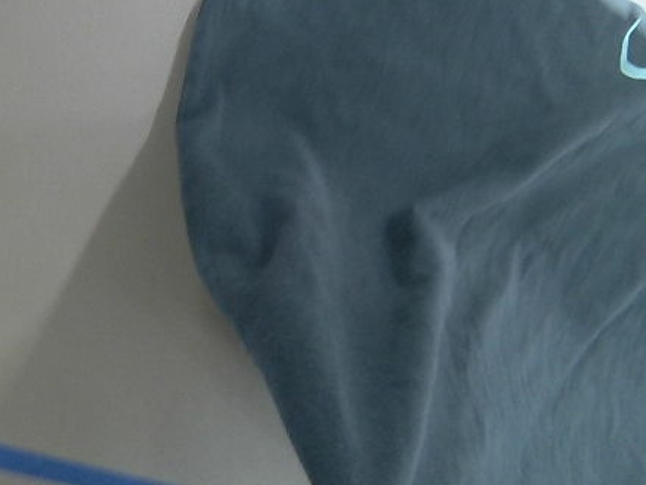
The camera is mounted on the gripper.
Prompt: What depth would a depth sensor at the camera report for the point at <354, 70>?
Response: 34.1 centimeters.

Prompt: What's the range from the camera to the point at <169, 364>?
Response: 31.5 centimeters.

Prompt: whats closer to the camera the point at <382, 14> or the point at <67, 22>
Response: The point at <67, 22>.

